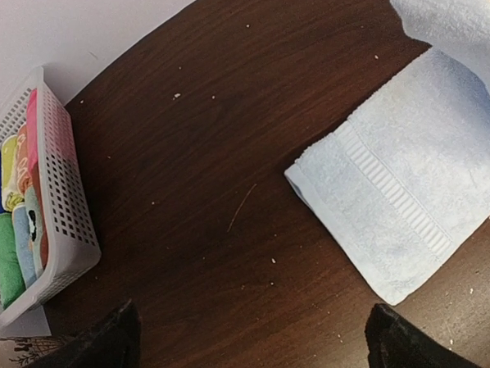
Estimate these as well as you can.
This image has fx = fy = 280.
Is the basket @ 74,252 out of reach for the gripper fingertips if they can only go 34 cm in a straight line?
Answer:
no
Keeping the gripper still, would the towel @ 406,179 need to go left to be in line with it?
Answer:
yes
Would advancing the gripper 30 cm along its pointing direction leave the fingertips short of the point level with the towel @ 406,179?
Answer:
no
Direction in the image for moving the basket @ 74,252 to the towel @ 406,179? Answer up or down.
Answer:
up
